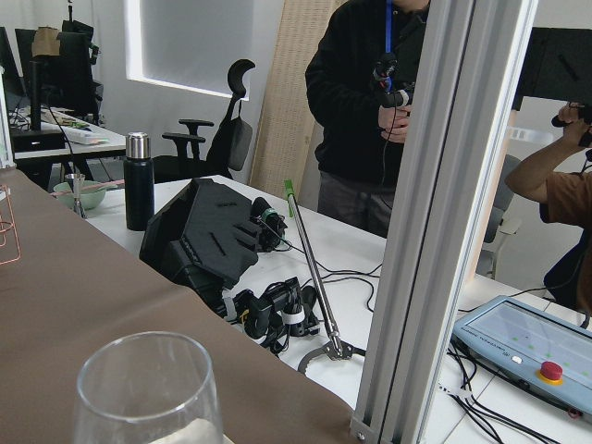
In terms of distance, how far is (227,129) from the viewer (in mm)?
2714

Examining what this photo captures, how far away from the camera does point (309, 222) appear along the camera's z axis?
129.1 cm

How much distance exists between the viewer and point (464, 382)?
68.1 cm

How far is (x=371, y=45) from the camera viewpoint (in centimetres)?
126.7

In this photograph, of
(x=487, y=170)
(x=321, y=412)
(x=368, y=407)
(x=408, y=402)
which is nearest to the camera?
(x=487, y=170)

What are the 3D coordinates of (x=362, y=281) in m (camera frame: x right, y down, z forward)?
(0.148, 0.139, 0.975)

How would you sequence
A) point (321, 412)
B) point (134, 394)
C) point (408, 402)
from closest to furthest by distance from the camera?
point (134, 394) → point (408, 402) → point (321, 412)

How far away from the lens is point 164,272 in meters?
0.737

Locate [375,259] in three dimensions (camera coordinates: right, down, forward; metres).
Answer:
(0.200, 0.100, 1.098)

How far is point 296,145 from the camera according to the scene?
2701mm

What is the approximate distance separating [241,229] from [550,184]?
99.7 cm

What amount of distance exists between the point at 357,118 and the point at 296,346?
2.612 feet

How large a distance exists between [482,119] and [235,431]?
360 mm

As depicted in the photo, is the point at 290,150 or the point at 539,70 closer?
the point at 539,70

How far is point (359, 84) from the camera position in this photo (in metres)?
1.319

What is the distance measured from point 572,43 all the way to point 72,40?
1.791m

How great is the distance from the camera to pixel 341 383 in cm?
64.1

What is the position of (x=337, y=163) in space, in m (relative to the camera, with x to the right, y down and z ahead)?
(0.136, -0.196, 1.457)

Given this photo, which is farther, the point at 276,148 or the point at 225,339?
the point at 276,148

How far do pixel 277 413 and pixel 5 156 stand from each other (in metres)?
1.077

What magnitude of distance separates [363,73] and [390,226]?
1058 millimetres

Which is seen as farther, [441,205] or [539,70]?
[539,70]

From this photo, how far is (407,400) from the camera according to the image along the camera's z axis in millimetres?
381
